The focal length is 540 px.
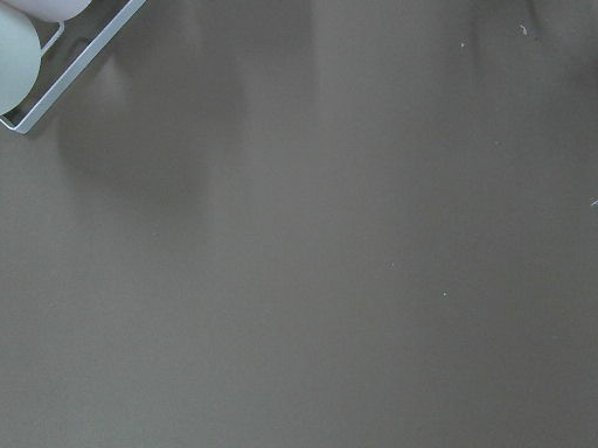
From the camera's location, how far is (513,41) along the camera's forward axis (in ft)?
1.29

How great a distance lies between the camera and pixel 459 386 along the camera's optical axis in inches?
15.25

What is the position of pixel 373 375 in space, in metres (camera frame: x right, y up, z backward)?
(0.053, -0.108, -0.391)

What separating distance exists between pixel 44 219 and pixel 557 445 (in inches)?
15.91

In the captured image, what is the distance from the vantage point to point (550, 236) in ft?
1.27

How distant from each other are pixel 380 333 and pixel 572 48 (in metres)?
0.25

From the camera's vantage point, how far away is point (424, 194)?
394 mm

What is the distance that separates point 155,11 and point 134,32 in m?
0.02

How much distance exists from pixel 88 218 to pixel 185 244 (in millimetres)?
76

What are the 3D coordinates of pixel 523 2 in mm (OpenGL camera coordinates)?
(166, 163, -395)

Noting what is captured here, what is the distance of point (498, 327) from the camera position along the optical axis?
38.7 centimetres

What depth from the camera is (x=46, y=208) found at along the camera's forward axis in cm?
40.9

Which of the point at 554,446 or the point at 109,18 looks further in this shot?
the point at 109,18

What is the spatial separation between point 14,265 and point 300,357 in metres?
0.23

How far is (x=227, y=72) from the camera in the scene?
40.6 cm

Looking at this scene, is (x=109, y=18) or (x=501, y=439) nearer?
(x=501, y=439)

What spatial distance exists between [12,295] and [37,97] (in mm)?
150

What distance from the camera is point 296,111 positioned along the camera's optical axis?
402 mm

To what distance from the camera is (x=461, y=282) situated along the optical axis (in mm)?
390

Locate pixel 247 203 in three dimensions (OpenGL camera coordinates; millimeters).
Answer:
(-38, 15, -401)
